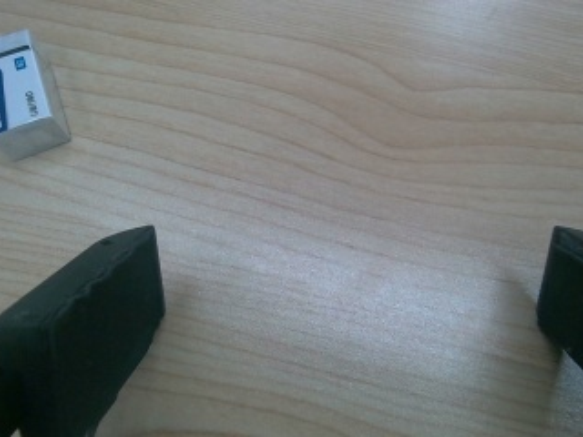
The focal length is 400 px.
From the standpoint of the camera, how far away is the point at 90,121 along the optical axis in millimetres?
130

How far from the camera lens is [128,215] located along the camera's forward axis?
113mm

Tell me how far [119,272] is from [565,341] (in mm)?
87

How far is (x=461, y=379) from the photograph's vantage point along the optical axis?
0.292 ft

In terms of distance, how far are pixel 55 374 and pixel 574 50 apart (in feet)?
0.569

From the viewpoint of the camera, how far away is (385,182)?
0.113 metres

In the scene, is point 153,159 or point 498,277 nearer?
point 498,277

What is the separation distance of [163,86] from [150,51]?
0.060 feet

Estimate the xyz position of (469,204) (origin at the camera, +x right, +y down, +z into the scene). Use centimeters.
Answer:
(5.0, -0.4, 10.9)

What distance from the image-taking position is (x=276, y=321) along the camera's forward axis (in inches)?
3.85

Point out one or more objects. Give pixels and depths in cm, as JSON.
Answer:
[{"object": "white-and-blue eraser", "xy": [17, 93], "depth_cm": 12.1}]

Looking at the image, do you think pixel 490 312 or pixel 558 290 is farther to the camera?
pixel 490 312

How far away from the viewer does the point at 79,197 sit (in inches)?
4.60

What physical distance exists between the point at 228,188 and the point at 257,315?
38 mm

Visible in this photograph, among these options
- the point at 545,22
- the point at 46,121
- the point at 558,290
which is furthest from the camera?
the point at 545,22

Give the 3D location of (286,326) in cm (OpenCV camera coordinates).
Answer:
(-0.1, 2.6, 9.7)

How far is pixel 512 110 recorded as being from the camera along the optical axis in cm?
12.3

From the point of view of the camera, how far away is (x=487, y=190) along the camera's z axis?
11.0 centimetres
